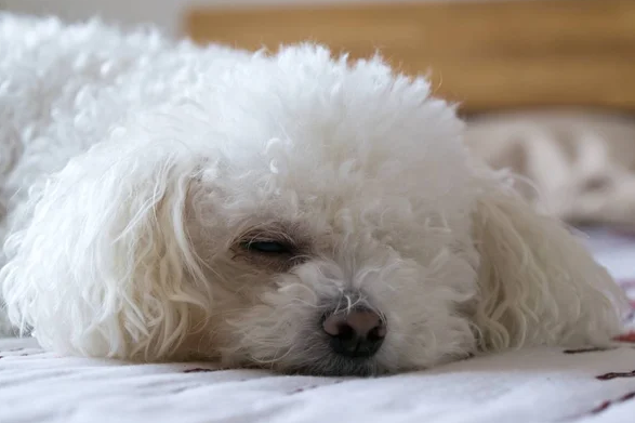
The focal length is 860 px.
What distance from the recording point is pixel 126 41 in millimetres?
1674

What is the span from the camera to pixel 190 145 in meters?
1.18

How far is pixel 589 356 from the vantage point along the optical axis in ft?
3.83

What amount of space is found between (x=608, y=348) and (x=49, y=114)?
1.01m

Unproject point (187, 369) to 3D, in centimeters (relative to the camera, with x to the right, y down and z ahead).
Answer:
(-15, 19, 102)

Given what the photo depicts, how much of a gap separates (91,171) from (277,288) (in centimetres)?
30

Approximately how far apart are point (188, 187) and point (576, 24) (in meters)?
2.70

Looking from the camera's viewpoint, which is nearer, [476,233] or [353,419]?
[353,419]

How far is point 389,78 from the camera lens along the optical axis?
129 centimetres

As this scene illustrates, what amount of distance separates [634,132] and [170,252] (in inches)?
98.1

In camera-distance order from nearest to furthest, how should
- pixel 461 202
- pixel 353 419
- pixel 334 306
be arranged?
1. pixel 353 419
2. pixel 334 306
3. pixel 461 202

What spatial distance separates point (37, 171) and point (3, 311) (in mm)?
240

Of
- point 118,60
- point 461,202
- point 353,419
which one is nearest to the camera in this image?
point 353,419

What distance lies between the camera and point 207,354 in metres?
1.14

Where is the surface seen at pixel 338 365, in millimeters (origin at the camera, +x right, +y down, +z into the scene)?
(25, 190, 1061)

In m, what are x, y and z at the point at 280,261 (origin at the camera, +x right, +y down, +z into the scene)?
(-0.05, 0.07, 1.16)

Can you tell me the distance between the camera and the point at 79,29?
1714 mm

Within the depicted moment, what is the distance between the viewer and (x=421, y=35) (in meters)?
3.61

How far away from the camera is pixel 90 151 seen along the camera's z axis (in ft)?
3.96

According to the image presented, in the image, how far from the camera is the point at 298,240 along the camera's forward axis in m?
1.15

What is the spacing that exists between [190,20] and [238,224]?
2934mm

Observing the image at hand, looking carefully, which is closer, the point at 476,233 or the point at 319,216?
the point at 319,216

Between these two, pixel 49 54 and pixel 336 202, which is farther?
pixel 49 54
